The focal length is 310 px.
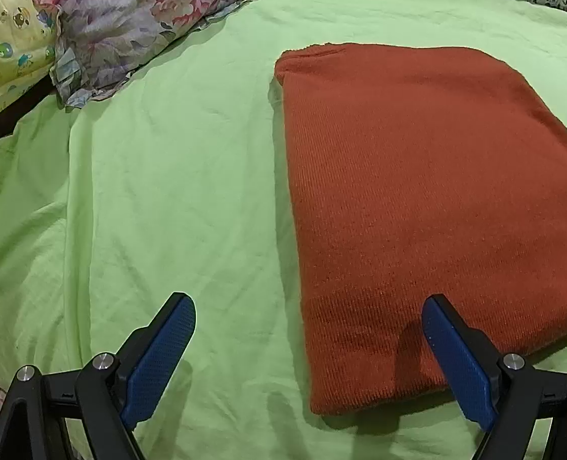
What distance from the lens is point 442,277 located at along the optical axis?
0.434ft

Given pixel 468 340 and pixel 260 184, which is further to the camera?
pixel 260 184

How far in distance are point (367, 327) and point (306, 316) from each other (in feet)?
0.099

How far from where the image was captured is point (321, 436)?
13.5 centimetres

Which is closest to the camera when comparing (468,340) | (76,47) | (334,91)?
(468,340)

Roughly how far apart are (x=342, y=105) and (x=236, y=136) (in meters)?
0.098

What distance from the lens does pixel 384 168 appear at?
0.576 ft

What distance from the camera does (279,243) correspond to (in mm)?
199

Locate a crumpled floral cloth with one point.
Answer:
(132, 7)

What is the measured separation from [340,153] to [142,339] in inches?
6.12

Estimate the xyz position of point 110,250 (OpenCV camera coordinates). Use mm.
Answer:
(-132, 18, 210)

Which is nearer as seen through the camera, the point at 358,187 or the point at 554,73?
the point at 358,187

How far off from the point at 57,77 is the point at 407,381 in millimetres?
532

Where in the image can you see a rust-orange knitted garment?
(421, 194)

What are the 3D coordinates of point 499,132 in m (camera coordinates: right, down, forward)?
(0.160, -0.071, 0.181)

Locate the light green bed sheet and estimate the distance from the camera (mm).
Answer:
(153, 184), 244 mm

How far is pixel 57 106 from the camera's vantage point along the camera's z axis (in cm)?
35.2

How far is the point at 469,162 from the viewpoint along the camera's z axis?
6.62 inches

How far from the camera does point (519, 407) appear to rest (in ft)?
0.155

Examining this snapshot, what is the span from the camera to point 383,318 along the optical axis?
131mm
